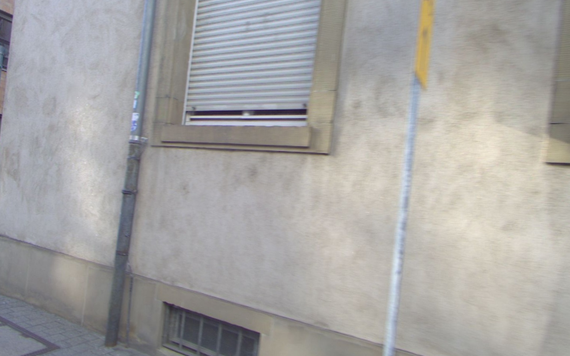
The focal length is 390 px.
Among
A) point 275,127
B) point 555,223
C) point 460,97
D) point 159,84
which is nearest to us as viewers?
point 555,223

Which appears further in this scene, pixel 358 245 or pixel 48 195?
pixel 48 195

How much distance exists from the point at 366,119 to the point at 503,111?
763 mm

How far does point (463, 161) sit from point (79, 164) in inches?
139

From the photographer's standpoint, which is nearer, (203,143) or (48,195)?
(203,143)

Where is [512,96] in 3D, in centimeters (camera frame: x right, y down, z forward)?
(125, -43, 237)

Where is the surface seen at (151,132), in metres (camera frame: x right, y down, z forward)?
(-1.22, -0.40, 3.53)

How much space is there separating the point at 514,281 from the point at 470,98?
102 centimetres

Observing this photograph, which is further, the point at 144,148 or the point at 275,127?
the point at 144,148

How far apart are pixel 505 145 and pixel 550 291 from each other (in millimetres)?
778

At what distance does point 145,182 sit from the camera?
351 cm

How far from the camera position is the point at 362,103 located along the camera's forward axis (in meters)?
2.71

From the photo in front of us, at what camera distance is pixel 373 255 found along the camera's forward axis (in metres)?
2.56

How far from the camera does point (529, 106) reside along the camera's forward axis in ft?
7.59

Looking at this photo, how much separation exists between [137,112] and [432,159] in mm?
2440

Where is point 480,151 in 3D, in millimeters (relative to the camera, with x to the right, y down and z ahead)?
(1110, -143, 2398)

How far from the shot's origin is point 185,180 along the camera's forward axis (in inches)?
130

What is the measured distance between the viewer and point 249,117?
3.36 meters

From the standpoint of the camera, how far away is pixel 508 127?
93.1 inches

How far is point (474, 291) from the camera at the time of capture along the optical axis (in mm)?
2311

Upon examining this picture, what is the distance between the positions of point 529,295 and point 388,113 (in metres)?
1.26

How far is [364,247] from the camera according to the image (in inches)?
102

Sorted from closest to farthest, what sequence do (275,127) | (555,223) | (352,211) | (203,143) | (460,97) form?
(555,223), (460,97), (352,211), (275,127), (203,143)
